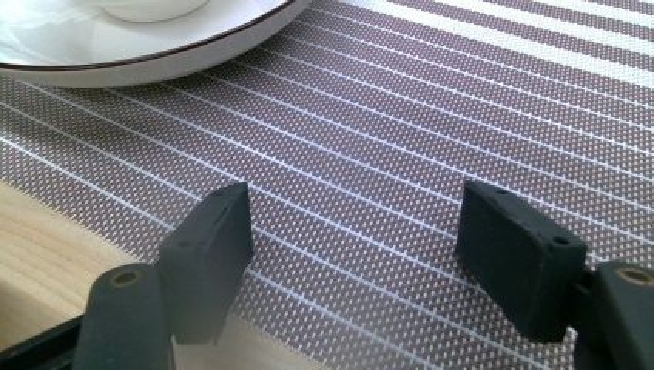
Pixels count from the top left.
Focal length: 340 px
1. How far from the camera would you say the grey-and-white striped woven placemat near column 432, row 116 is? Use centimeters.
The z-distance from the camera to the grey-and-white striped woven placemat near column 432, row 116 is 13.4 centimeters.
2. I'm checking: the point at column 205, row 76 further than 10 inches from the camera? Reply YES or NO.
NO.
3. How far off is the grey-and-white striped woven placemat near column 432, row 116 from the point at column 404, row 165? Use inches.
The grey-and-white striped woven placemat near column 432, row 116 lies at a distance from the point at column 404, row 165 of about 1.1 inches.
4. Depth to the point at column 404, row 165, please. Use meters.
The point at column 404, row 165 lies at roughly 0.122 meters from the camera.
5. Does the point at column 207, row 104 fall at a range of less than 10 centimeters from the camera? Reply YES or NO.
NO.
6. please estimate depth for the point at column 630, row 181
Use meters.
In this image, the depth of the point at column 630, row 181 is roughly 0.118 meters.
